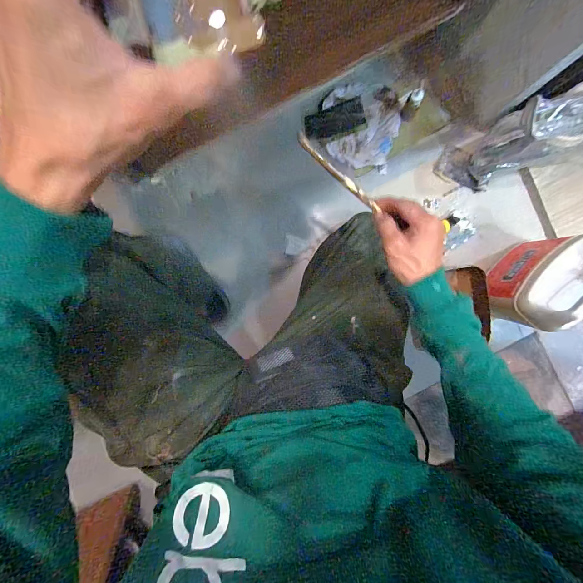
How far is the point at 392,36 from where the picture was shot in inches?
23.90

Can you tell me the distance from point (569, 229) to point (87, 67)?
33.82 inches

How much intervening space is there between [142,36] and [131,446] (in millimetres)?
374

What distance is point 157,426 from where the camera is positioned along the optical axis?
361 mm

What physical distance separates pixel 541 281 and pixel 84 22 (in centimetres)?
64.1

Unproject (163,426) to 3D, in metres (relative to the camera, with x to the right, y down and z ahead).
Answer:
(-0.149, 0.157, 0.364)

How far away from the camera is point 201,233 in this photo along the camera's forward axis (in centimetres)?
73.7

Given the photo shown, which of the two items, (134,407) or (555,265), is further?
(555,265)

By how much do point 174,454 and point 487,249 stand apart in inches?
29.50

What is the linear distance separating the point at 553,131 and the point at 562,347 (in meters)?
0.471

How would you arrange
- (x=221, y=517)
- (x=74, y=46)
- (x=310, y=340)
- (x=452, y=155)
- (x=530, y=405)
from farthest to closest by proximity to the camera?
(x=452, y=155), (x=310, y=340), (x=530, y=405), (x=221, y=517), (x=74, y=46)

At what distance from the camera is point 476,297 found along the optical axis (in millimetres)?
635

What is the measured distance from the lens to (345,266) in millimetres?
552

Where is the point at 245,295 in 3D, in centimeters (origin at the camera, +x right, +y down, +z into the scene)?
(-10.7, 1.1, 73.5)

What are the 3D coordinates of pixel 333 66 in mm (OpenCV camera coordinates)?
(88, -468, 654)

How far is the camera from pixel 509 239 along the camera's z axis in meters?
0.708

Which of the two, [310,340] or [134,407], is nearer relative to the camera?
[134,407]

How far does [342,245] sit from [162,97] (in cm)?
46.6

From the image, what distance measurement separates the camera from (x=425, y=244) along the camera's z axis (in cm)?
36.1

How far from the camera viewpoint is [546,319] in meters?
0.507

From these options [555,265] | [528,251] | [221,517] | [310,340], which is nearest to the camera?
[221,517]

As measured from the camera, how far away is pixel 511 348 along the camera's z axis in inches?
28.03

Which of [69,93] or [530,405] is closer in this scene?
[69,93]
